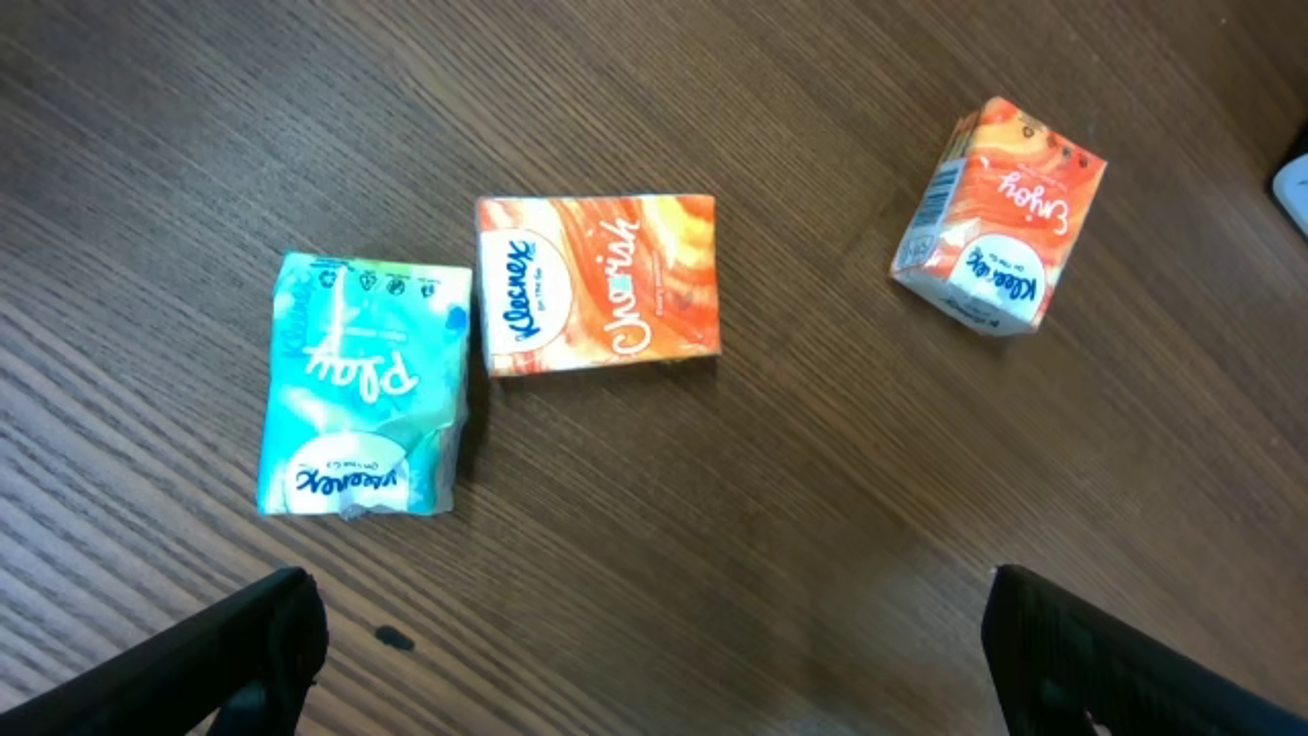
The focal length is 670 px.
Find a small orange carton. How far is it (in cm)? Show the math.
Position in the image: (992, 234)
Edge pixels: (955, 315), (1044, 127)
Size in pixels = √((1044 − 955)² + (315 − 127)²) = 208 px
Physical size ≈ 7.5 cm
Depth = focal length × physical size / size in pixels = 670 × 7.5 / 208 = 24.2 cm
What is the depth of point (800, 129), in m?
0.247
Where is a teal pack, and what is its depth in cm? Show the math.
Position in the image: (370, 315)
Edge pixels: (356, 513), (377, 263)
Size in pixels = √((377 − 356)² + (513 − 263)²) = 251 px
Physical size ≈ 6.7 cm
Depth = focal length × physical size / size in pixels = 670 × 6.7 / 251 = 17.9 cm
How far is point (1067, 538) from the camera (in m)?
0.283
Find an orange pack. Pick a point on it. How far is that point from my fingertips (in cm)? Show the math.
Where the fingertips would meet: pixel (648, 604), depth ≈ 9.5 cm
Orange pack: pixel (597, 262), depth ≈ 19.6 cm
Ahead = object depth − fingertip depth = 19.6 − 9.5 = 10.1 cm
Right of the fingertips ≈ -1.6 cm
Down from the fingertips ≈ -6.5 cm
Total distance = √(ahead² + right² + down²) = √(10.1² + (-1.6)² + (-6.5)²) = 12.1 cm
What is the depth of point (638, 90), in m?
0.230
